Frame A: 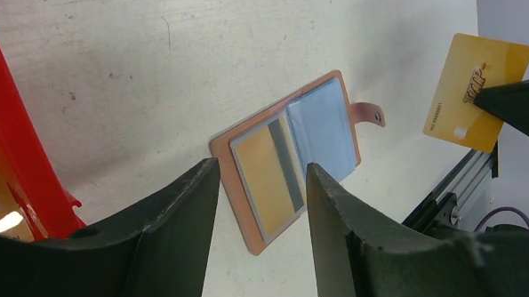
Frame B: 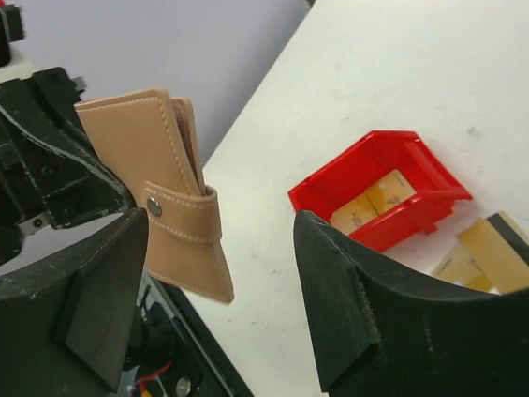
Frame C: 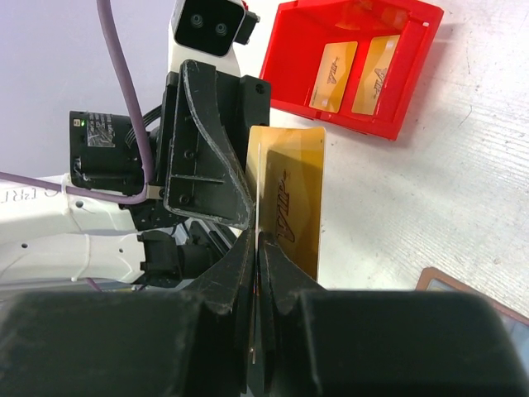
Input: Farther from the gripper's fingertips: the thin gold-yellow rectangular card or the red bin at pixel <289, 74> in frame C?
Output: red bin
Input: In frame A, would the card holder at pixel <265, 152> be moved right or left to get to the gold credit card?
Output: right
